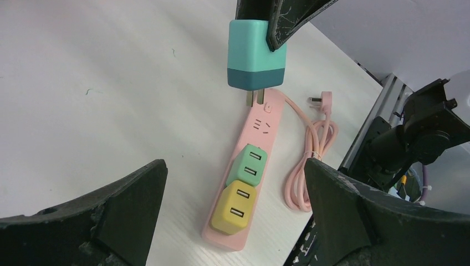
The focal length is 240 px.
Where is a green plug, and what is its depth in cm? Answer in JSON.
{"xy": [248, 164], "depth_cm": 23.1}
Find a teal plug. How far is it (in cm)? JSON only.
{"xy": [256, 52], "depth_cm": 15.5}
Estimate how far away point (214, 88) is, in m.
0.361
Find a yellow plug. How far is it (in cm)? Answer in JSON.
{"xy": [234, 208], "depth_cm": 20.7}
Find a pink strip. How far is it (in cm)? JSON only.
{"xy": [261, 124], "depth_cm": 32.3}
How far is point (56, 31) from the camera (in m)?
0.307
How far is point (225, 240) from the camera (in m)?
0.233
